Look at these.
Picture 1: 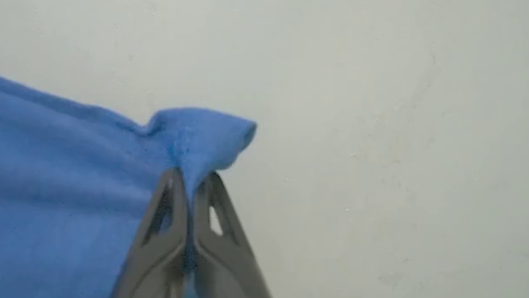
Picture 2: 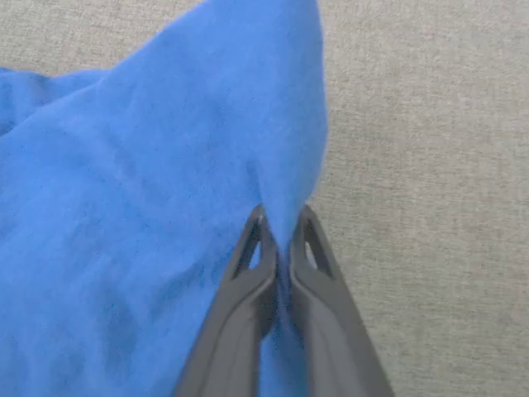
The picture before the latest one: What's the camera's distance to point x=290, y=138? 40.3 cm
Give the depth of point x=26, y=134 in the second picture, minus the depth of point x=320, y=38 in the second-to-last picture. -20.3 cm
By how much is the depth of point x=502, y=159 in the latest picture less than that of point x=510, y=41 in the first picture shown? 20.1 cm
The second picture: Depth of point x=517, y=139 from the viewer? 20.7 cm
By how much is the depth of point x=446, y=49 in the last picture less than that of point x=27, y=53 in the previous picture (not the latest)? 9.9 cm
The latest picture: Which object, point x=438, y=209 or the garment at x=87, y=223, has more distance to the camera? point x=438, y=209
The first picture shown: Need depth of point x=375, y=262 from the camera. 48.7 cm
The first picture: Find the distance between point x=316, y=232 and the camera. 45.7 cm
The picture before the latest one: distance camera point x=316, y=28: 36.5 cm
